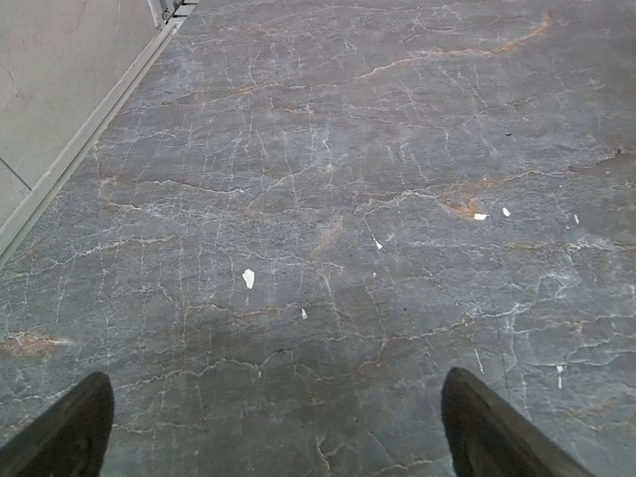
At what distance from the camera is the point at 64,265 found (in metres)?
0.183

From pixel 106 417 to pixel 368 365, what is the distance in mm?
104

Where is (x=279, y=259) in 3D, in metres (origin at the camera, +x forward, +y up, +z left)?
(0.185, -0.010, 0.022)

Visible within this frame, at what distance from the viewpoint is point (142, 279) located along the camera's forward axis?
17.8cm

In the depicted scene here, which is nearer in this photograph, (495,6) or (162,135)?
(162,135)

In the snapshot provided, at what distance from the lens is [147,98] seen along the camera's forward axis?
0.865ft

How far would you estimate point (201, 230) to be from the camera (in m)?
0.194

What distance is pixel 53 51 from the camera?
0.263 m

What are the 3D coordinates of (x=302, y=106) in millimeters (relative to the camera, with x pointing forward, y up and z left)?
(250, 94, 13)

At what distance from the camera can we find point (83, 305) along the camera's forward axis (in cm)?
17.1

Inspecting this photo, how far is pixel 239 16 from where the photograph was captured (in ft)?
1.079

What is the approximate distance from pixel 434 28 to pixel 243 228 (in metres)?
0.244

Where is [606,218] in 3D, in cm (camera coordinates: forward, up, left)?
(19.6, 1.1, -14.9)

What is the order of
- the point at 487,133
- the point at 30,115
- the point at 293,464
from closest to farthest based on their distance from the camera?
the point at 293,464 → the point at 487,133 → the point at 30,115

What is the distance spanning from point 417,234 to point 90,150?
237 millimetres

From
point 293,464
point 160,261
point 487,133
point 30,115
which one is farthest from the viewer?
point 30,115

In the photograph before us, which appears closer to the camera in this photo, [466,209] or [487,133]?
[466,209]

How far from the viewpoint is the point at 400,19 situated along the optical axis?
1.007ft

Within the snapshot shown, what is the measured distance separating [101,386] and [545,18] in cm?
39.0

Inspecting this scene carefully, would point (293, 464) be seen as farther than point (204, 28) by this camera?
No

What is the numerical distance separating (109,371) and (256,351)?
7.1cm

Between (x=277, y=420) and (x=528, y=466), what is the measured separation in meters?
0.098

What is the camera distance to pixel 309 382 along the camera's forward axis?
0.507ft
